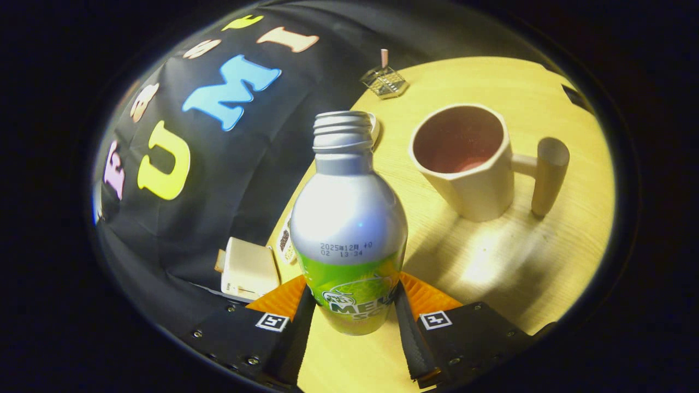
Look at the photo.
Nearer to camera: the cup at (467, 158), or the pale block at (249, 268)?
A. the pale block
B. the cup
B
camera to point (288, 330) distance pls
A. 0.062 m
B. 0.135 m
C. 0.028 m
A
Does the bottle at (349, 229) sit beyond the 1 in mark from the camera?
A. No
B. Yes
B
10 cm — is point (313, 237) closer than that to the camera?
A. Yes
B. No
A
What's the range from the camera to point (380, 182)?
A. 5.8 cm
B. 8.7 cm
B
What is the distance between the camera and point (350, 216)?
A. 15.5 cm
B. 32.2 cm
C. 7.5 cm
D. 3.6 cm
C
